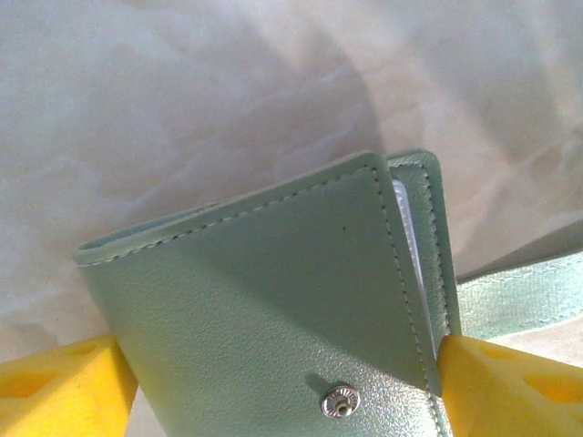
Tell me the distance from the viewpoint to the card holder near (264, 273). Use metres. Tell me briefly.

In camera coordinates, the card holder near (264, 273) has a depth of 0.071 metres.

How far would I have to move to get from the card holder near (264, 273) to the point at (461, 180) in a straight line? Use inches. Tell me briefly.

The distance separating the card holder near (264, 273) and the point at (461, 180) is roughly 2.2 inches.

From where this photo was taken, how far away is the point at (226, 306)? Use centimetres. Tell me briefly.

From the lens, the point at (226, 306) is about 7.2 centimetres away.

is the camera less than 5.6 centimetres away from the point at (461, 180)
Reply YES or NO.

NO.

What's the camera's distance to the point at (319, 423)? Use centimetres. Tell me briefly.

The depth of the point at (319, 423) is 8.2 centimetres.

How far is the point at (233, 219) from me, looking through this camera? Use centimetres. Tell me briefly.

The depth of the point at (233, 219) is 6.8 centimetres.

